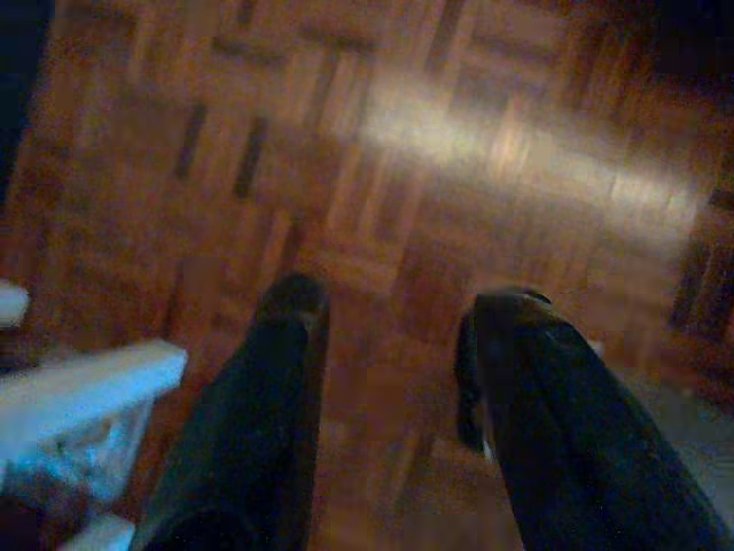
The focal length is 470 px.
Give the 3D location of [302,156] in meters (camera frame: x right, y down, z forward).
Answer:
(-0.100, -0.168, 0.661)

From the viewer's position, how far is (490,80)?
637mm

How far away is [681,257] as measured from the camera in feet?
2.055

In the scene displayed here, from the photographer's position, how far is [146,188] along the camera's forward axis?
68.6 centimetres

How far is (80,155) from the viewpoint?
699 mm

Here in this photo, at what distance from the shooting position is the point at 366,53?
0.652 meters

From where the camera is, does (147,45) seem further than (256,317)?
Yes

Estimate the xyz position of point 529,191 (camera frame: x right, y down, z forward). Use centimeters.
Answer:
(21.5, -11.5, 63.8)

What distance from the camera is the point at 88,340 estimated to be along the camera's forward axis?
2.273ft

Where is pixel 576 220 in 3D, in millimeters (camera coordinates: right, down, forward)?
(279, -74, 636)

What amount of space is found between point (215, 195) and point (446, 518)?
0.569 metres

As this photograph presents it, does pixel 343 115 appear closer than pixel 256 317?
No

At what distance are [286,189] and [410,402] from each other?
34.8 cm

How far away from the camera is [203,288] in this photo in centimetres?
67.6

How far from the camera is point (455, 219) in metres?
0.644

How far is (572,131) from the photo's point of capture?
631 mm

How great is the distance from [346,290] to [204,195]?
0.250 metres

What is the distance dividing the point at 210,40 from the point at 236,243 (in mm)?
300

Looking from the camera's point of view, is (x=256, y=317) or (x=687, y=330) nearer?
(x=256, y=317)

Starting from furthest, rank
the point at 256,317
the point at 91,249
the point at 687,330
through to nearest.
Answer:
the point at 91,249
the point at 687,330
the point at 256,317

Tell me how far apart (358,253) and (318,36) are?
0.315 m

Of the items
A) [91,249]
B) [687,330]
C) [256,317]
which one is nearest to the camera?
[256,317]

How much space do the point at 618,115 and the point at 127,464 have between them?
848mm
